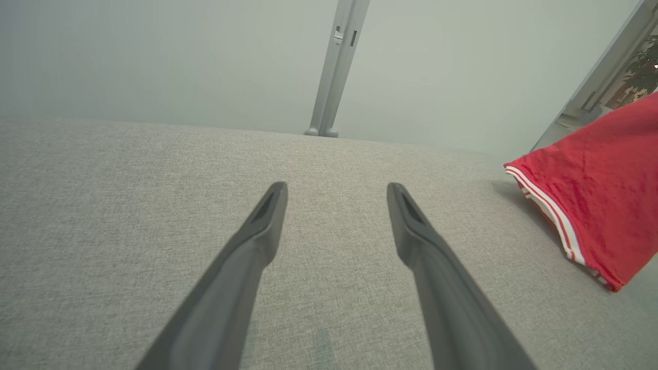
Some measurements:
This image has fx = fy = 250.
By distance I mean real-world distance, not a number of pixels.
How far is the spot at pixel 121,340 to the spot at pixel 529,174? 47.5 cm
Would the spot at pixel 121,340 be farther from the viewpoint than the spot at pixel 549,125? no
Say whether the spot at pixel 529,174 is located less than 20 cm from the camera that shot this. no
So which is further, the spot at pixel 350,63 or the spot at pixel 574,306? the spot at pixel 350,63
